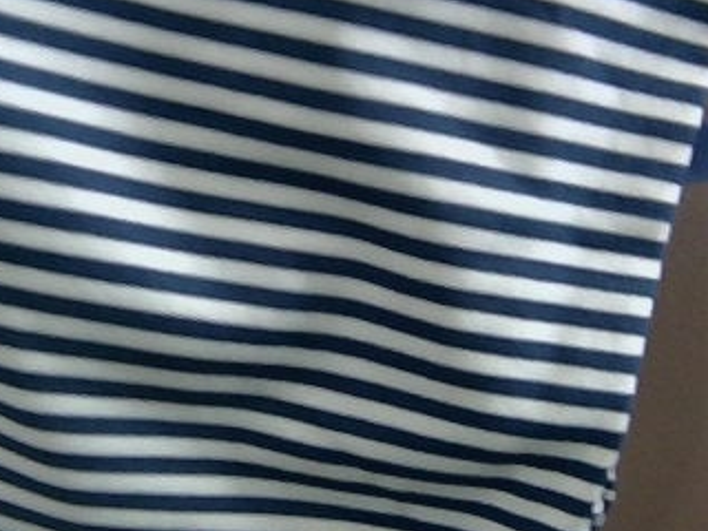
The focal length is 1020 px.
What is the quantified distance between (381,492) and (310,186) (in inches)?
2.29

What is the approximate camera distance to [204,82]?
16.0cm

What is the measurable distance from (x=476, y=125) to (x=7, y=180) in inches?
2.99

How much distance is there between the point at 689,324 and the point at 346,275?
0.06m

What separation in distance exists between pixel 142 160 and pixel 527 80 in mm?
64

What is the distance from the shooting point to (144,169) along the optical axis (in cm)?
16.2

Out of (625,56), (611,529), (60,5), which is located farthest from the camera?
(611,529)

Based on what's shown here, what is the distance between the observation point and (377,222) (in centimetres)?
17.1

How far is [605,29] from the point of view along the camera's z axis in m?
0.17

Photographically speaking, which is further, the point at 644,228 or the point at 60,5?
the point at 644,228

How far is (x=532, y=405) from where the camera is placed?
0.18 m

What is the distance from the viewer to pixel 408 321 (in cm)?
17.7

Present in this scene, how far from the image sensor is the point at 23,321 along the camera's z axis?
0.536ft

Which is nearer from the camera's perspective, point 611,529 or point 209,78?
point 209,78

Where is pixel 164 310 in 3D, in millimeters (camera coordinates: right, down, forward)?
(-31, 7, 167)

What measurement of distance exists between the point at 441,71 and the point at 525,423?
0.211ft

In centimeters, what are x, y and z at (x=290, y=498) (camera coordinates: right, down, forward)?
(-1.1, 4.2, 18.2)

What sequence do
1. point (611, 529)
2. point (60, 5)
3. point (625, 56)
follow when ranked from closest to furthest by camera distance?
point (60, 5) → point (625, 56) → point (611, 529)

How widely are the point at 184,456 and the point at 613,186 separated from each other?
0.09 meters

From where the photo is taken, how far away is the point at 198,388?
17.3 cm

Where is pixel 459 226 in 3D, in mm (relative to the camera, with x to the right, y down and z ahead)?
(18, -6, 174)

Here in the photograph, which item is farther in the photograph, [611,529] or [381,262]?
[611,529]

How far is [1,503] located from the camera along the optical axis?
0.563 feet
